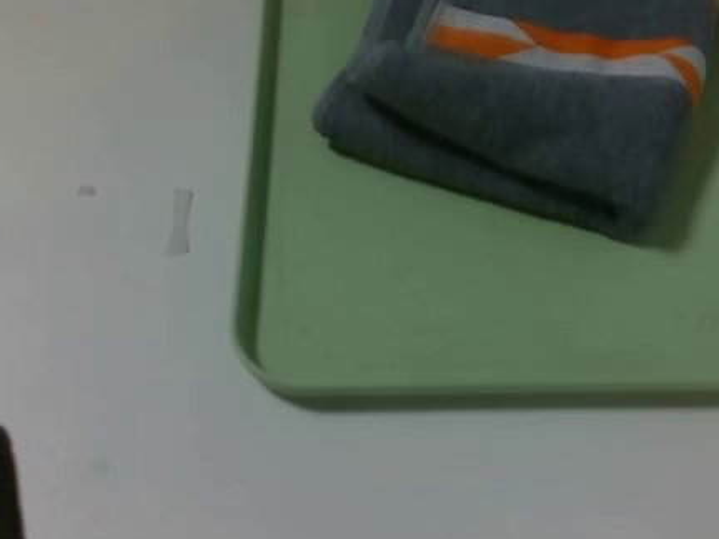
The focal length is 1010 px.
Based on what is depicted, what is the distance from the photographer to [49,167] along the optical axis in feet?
1.64

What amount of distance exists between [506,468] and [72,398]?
0.582 feet

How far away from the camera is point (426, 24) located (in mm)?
513

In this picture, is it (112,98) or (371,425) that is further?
(112,98)

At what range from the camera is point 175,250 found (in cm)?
46.7

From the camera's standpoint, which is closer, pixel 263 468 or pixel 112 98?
pixel 263 468

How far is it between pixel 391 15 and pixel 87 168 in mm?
173

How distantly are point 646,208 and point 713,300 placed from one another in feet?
0.16

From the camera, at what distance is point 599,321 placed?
43.9 cm

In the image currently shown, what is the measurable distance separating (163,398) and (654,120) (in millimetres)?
249

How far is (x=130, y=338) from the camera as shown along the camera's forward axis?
17.27 inches

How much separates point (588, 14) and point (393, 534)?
28.3 centimetres

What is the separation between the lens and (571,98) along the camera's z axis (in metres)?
0.46

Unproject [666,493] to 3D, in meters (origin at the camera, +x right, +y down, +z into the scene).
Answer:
(0.118, 0.086, 0.395)

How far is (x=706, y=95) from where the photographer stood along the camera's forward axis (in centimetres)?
52.1

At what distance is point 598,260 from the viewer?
1.506ft

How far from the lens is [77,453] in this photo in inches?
16.01

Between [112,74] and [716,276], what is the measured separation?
0.32 m

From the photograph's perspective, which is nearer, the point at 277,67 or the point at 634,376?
the point at 634,376

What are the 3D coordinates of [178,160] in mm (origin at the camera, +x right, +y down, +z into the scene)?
(-89, -54, 501)

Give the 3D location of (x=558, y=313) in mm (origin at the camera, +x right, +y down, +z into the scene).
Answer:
(87, 19, 443)
